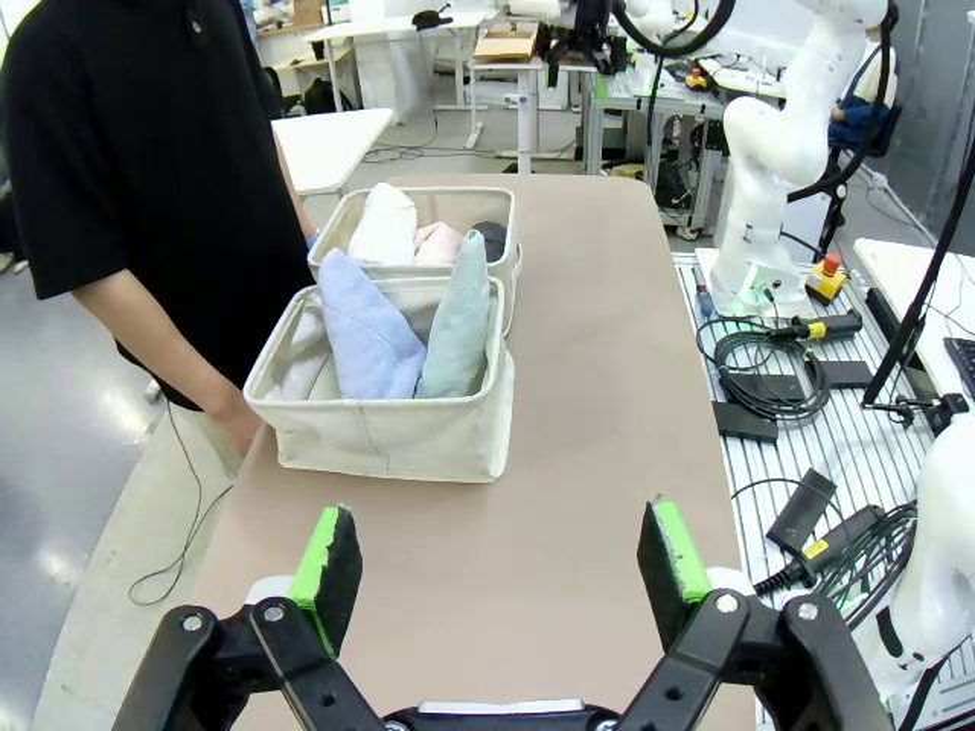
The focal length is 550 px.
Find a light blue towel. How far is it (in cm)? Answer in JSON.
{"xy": [381, 357], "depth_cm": 62.8}
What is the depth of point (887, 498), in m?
0.714
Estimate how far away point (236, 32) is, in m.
0.589
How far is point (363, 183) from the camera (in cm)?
324.1
